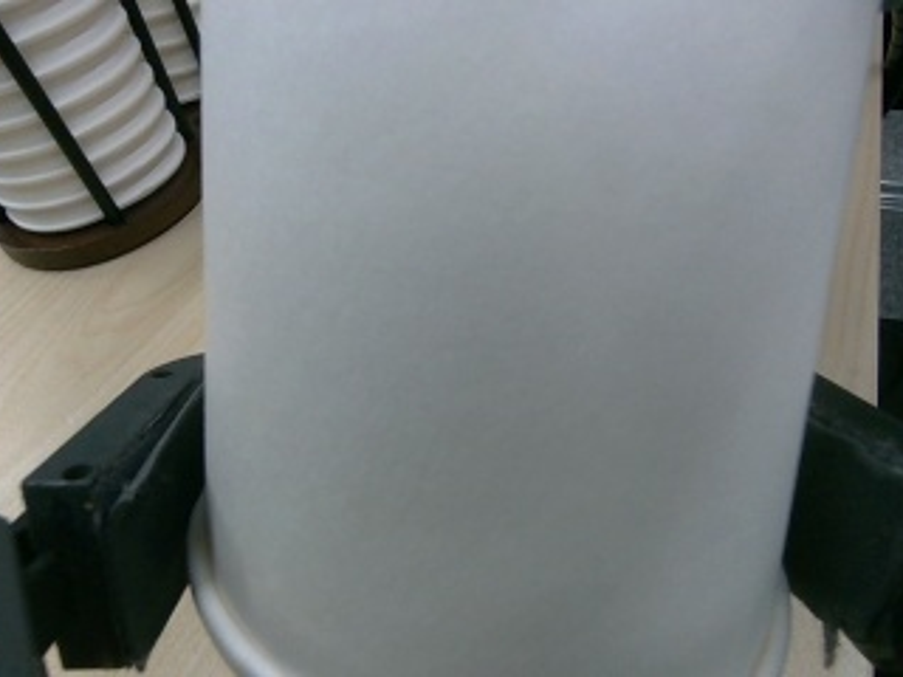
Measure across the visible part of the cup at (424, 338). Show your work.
Physical size: about 6.3 cm
Edges: (210, 338), (819, 338)
Size in the image = 819 - 210 = 609 px
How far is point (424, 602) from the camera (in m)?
0.061
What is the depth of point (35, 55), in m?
0.213
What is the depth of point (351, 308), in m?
0.055
